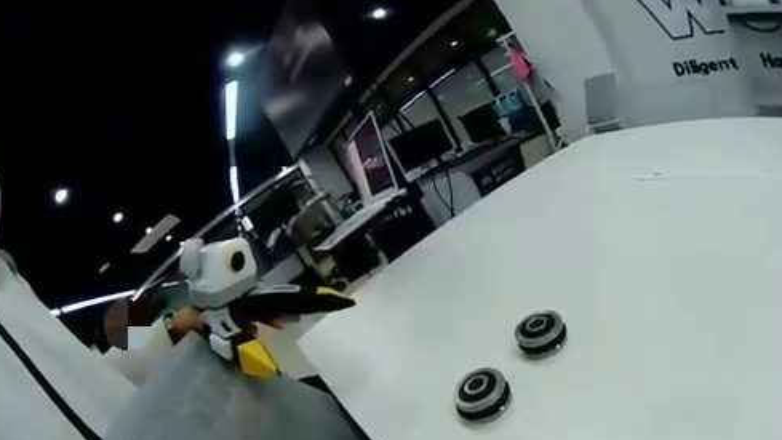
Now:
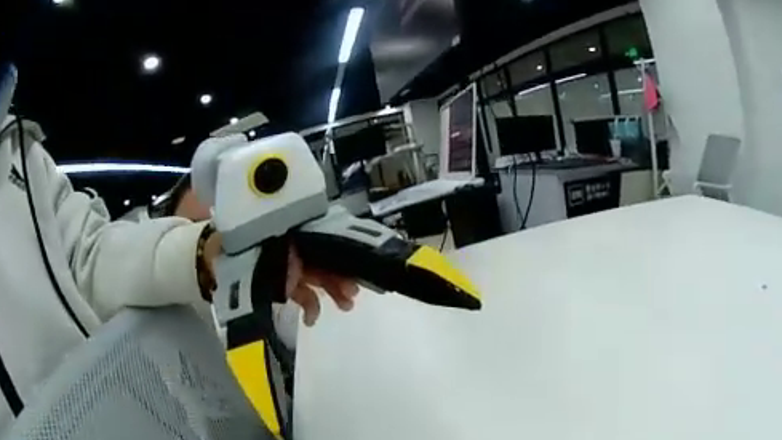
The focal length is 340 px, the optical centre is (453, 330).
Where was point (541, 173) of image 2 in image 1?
[451, 172]
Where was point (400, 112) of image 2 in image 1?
[297, 169]
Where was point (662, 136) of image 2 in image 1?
[544, 99]
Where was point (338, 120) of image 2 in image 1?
[243, 197]
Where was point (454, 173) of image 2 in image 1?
[379, 193]
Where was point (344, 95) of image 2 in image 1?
[242, 170]
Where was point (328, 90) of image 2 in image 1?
[226, 171]
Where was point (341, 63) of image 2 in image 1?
[230, 140]
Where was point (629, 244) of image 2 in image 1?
[542, 191]
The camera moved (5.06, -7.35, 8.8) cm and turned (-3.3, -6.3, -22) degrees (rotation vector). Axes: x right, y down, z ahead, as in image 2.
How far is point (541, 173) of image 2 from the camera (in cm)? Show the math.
Match in image 1: (451, 172)
Lens distortion: too large to triangulate
Depth by eye ~ 196.5 cm
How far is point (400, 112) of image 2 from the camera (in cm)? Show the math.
Match in image 1: (297, 169)
Lens distortion: too large to triangulate
Depth by eye ~ 467.8 cm
